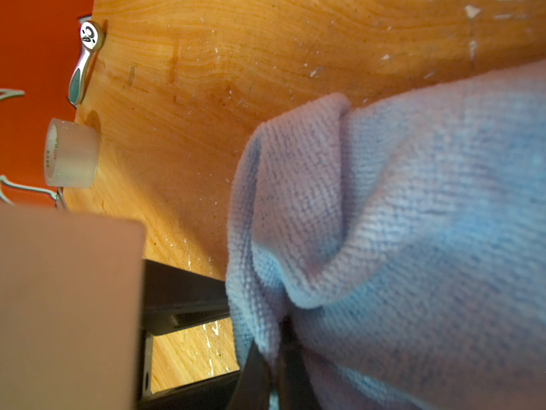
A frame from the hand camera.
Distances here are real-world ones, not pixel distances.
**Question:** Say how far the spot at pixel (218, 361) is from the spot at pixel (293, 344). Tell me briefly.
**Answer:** Around 3.6 in.

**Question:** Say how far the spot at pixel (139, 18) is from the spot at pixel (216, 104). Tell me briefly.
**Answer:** Around 5.8 in.

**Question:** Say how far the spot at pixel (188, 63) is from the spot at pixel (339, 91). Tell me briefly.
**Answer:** Around 5.0 in.

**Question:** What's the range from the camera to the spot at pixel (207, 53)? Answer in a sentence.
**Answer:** It's roughly 6.4 in from the lens.

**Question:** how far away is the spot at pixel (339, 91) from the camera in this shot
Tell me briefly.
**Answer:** 4.2 in.

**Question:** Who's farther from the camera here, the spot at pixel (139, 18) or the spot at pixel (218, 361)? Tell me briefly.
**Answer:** Looks like the spot at pixel (139, 18).

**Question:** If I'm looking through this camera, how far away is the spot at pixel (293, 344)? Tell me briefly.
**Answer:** Around 3.2 in.

